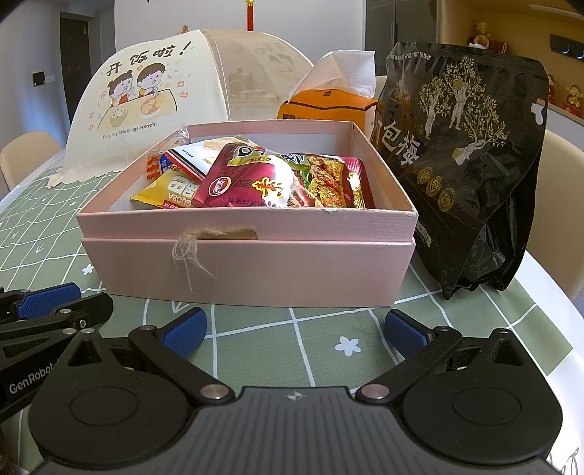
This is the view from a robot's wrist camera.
how far is the spot at pixel (421, 47) from the spot at pixel (324, 309) in real life
I need it in centimeters. No need to be exact. Spell it out. Twenty-three centimetres.
Answer this for the image: the spot at pixel (66, 248) closer to the camera than the spot at pixel (324, 309)? Nope.
In terms of distance to the camera, which is greater: the spot at pixel (279, 77) or the spot at pixel (421, 47)? The spot at pixel (279, 77).
Looking at this photo, is the spot at pixel (261, 333) or the spot at pixel (408, 158) farther from where the picture was taken? The spot at pixel (408, 158).
In this picture, how far from the camera is the spot at pixel (460, 226) (centimeters)? No need to be exact. Spell it out. Fourteen centimetres.
How far off is the spot at pixel (460, 226) from the spot at pixel (261, 333) (centimeters)? No need to be exact. Spell it out. Thirteen centimetres.
